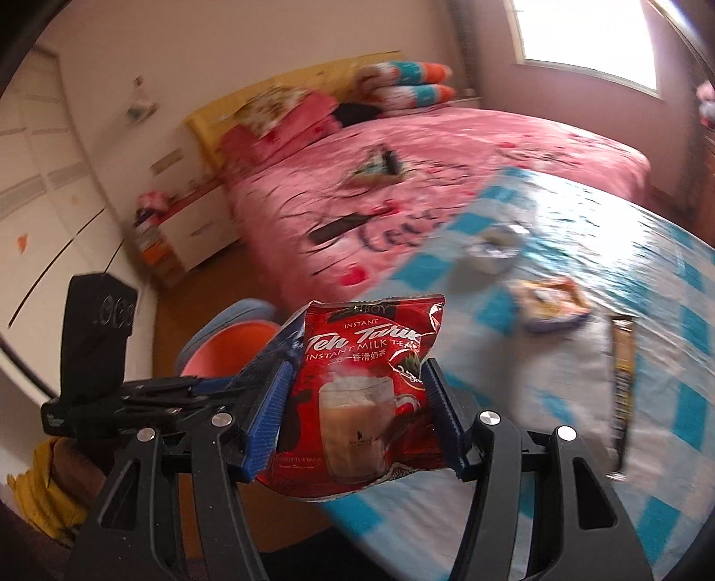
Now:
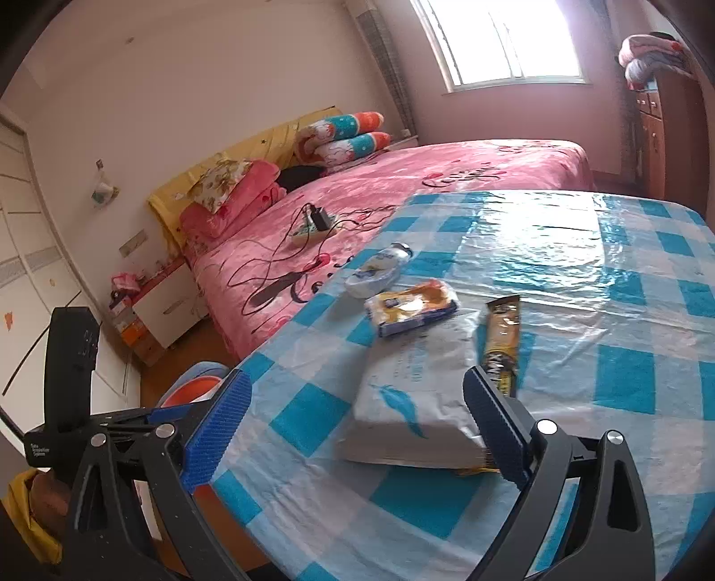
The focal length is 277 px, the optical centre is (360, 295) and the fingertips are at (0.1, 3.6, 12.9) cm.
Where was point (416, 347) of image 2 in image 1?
[563, 350]
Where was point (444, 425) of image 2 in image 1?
[596, 438]
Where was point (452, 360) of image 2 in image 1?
[597, 372]
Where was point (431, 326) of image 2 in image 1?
[573, 330]
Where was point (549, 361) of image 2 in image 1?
[650, 386]
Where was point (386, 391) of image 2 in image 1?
[545, 396]
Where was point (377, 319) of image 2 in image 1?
[530, 311]
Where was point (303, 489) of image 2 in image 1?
[438, 495]
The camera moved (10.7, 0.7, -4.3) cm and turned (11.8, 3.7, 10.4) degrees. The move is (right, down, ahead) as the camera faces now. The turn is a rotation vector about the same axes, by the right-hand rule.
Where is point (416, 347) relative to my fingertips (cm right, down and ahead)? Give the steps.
Match in image 1: (563, 350)
Lens distortion: too large to triangulate
Depth by eye ≈ 20.4 cm
Right of the camera ≈ 4.3 cm
Down from the camera ≈ 3.9 cm
From the fingertips = (right, down, depth) - fingertips = (4.3, 3.9, 20.4) - (0.1, 3.6, 12.9) = (4.2, 0.3, 7.5) cm
Between the fingers? no
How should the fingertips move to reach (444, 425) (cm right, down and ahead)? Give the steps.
Match in image 1: (596, 438)
Lens distortion: too large to triangulate
Depth by eye ≈ 14.1 cm
Right of the camera ≈ 4.8 cm
Down from the camera ≈ 7.4 cm
From the fingertips = (right, down, depth) - fingertips = (4.8, 7.4, 14.1) - (0.1, 3.6, 12.9) = (4.7, 3.8, 1.2) cm
Between the fingers? no
